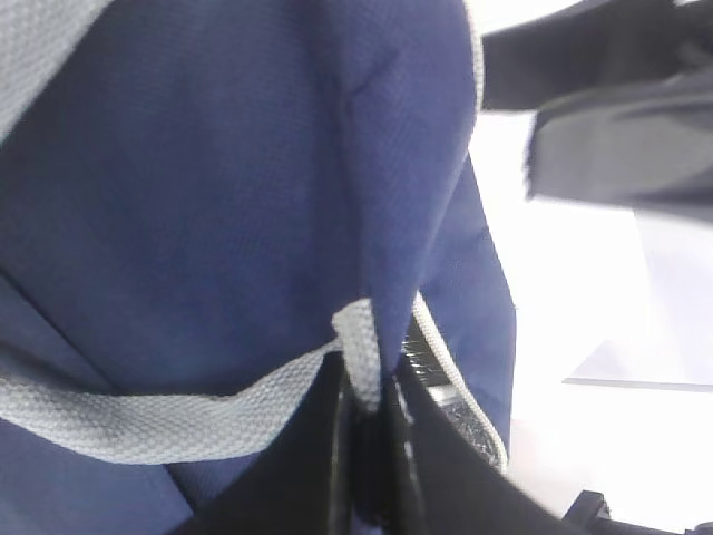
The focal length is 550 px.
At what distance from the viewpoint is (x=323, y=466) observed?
75mm

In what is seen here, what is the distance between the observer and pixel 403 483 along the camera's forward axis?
0.251 ft

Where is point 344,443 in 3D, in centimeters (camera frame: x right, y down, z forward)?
(-0.2, 3.1, 8.9)

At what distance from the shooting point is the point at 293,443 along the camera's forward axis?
81mm

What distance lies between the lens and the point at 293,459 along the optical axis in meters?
0.077

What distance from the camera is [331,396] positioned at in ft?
0.311

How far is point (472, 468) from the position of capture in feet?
0.247

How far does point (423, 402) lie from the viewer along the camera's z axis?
0.093 m

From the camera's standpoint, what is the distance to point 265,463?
0.076 m

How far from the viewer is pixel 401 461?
0.266 feet

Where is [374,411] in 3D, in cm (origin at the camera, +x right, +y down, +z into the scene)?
(0.3, 3.1, 10.4)
